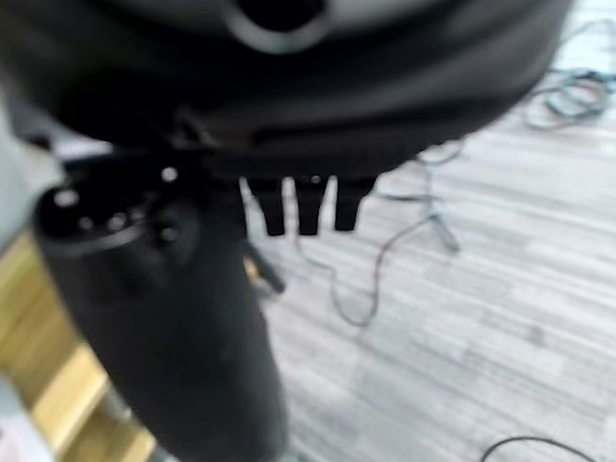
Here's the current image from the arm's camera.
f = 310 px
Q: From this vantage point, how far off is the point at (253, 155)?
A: ~6.4 cm
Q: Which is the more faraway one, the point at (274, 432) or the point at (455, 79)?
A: the point at (274, 432)
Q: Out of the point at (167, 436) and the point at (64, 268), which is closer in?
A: the point at (64, 268)
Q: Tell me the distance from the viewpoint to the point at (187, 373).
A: ~7.6 cm
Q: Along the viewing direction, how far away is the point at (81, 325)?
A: ~7.0 cm
